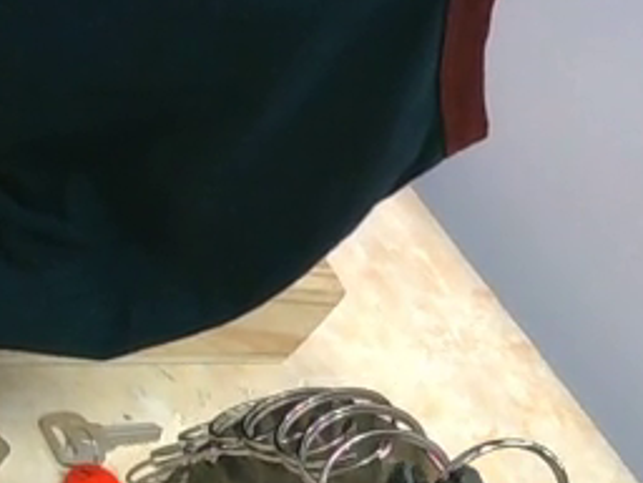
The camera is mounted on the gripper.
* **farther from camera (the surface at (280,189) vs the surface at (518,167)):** surface at (518,167)
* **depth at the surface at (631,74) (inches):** 30
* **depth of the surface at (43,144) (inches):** 12
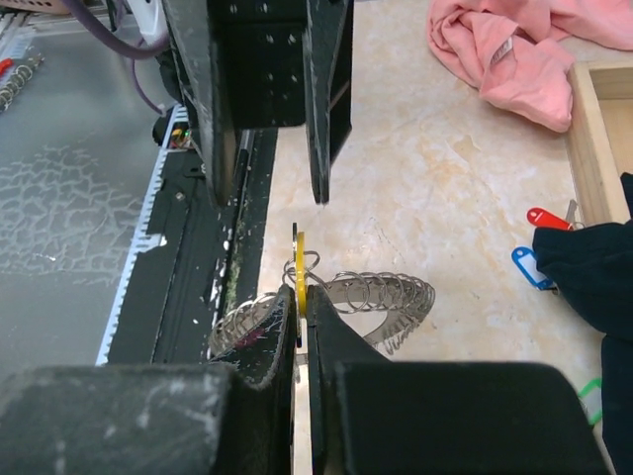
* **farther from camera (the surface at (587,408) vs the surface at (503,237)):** surface at (503,237)
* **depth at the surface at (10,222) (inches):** 21
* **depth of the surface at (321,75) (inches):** 6
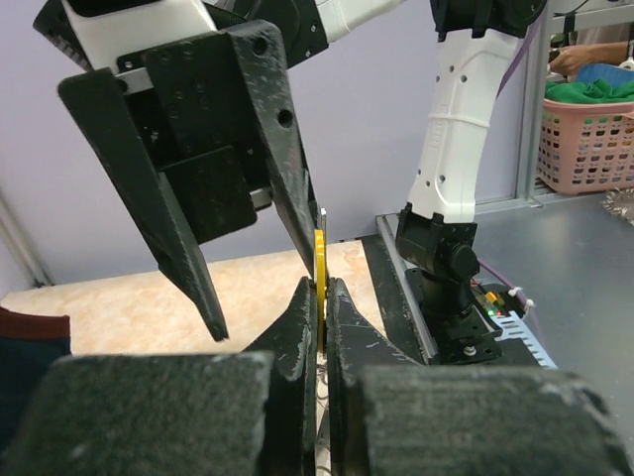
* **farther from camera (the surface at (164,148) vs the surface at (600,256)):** surface at (600,256)
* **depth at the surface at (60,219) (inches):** 31
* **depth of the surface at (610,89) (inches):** 27
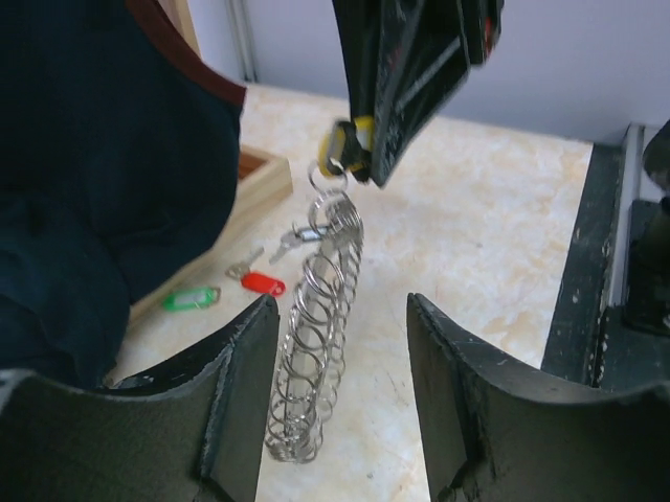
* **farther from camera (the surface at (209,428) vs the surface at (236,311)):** surface at (236,311)
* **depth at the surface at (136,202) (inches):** 14
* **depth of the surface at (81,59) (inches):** 11
